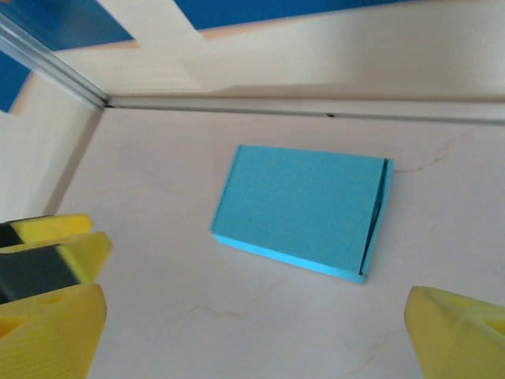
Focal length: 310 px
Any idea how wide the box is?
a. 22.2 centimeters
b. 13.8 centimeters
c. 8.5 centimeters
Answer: b.
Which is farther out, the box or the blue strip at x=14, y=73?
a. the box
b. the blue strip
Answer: b.
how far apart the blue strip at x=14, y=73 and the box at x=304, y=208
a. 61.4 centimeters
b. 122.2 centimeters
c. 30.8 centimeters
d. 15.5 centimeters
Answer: a.
